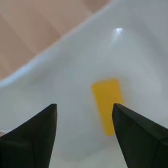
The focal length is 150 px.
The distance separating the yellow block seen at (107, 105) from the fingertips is 3.3 in.
